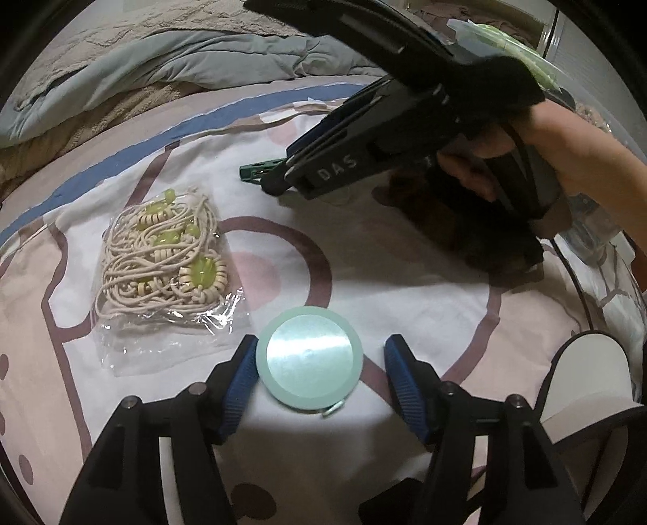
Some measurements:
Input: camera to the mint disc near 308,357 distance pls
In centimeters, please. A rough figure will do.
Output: Estimated at 11 cm.
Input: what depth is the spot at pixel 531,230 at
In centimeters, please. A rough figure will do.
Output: Approximately 12 cm.
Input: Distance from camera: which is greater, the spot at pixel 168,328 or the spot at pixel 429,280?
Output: The farther one is the spot at pixel 429,280.
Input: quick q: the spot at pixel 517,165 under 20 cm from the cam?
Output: Yep
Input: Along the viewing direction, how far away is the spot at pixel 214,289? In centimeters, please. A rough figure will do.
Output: 12 cm, roughly.
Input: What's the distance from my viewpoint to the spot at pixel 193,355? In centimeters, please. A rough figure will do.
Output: Approximately 11 cm.
